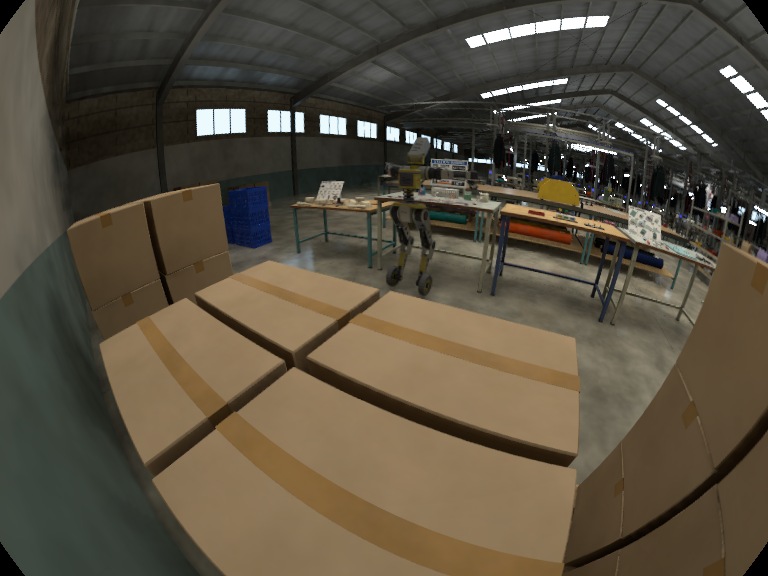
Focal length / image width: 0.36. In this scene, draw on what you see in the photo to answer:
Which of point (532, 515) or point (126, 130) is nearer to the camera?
point (532, 515)

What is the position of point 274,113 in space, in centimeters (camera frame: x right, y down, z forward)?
(-425.5, -678.1, 872.5)

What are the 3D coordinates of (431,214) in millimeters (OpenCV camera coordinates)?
(847, -1310, 4782)

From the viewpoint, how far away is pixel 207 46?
4.132 m

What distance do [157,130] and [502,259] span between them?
9210 millimetres

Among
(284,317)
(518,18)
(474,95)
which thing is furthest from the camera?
(474,95)

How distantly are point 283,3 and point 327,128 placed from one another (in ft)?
25.552

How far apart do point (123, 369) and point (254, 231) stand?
3.989m

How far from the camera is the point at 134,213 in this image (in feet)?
2.574

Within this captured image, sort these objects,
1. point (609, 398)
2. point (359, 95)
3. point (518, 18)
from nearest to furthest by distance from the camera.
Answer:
point (609, 398)
point (518, 18)
point (359, 95)

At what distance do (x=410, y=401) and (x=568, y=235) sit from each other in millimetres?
4477

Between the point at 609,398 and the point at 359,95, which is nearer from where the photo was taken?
the point at 609,398

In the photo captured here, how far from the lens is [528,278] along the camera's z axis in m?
3.019

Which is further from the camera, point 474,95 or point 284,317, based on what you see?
point 474,95

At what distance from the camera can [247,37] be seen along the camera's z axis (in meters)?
4.511

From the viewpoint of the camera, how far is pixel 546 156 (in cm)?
728.7

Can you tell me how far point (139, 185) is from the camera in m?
5.348

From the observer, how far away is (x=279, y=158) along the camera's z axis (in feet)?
31.821

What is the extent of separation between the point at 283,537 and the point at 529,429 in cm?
40.3

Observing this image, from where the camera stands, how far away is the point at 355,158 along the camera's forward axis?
13.864 m

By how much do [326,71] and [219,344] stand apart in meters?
11.203

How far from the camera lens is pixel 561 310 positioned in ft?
7.647

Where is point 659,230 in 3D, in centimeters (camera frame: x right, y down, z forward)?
(279.2, -58.3, 177.5)
